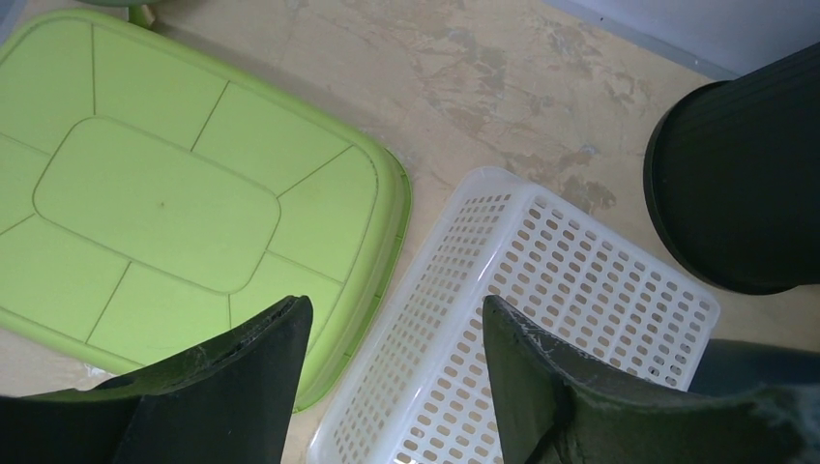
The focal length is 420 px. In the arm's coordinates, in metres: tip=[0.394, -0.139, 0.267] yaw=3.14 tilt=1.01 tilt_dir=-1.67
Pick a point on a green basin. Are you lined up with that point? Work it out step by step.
Green basin: at (184, 194)
Where the gripper would land if lowered vertically: (369, 303)
Error right in the picture: about -0.140 m
Error up in the picture: about 0.079 m
Picture right, in the arm's axes = (cos(yaw), sin(yaw)) = (cos(3.14), sin(3.14)) = (-1.000, 0.002)
Picture up, in the arm's axes = (-sin(yaw), cos(yaw)) = (-0.002, -1.000)
Move = error right * picture right + error up * picture up = -0.140 * (-1.000, 0.002) + 0.079 * (-0.002, -1.000) = (0.140, -0.079) m
New position = tip + move = (0.394, -0.139) + (0.140, -0.079) = (0.534, -0.218) m
Length of the move = sqrt(0.140^2 + (-0.079)^2) = 0.161 m
Lined up (within 0.02 m)? 0.161 >= 0.02, so no
